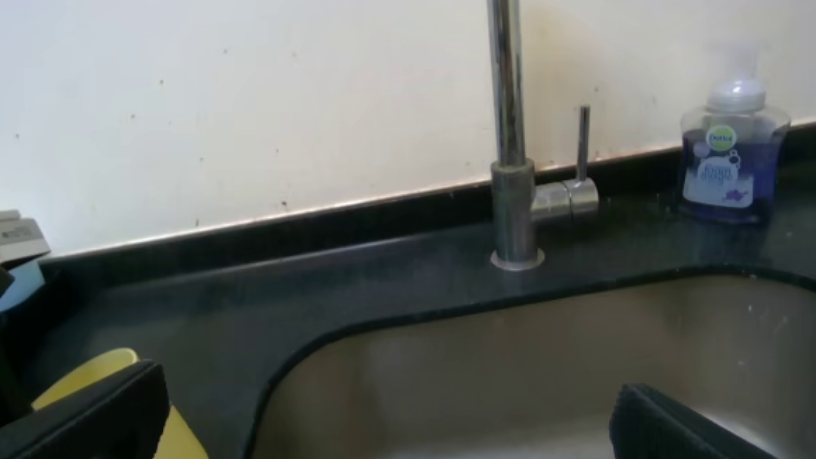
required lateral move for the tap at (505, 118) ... right
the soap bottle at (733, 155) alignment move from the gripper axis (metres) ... right: 0.294 / down: 0.054
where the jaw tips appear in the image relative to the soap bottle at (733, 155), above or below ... below
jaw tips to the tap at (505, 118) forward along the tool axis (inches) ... 12.1
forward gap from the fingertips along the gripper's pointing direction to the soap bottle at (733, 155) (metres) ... 0.316
